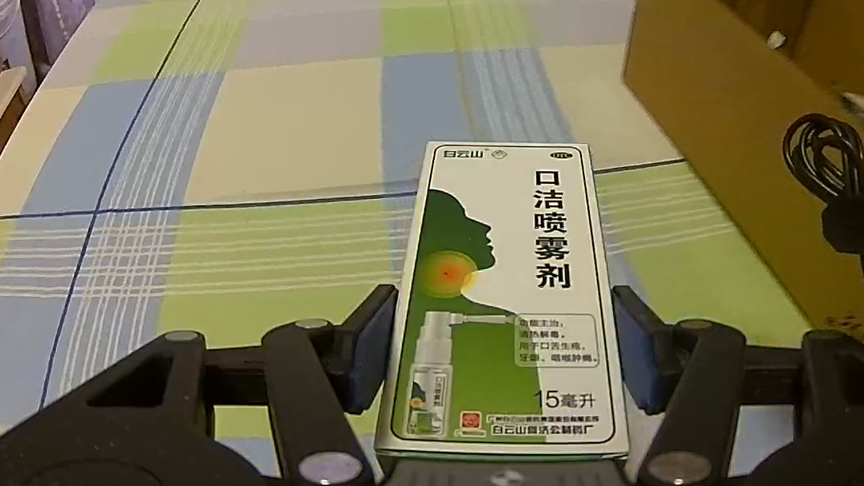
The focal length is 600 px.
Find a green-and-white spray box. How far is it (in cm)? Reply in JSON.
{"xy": [506, 352], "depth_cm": 12.2}
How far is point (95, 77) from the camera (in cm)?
46.5
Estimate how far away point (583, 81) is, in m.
0.512
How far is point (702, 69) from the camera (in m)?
0.392
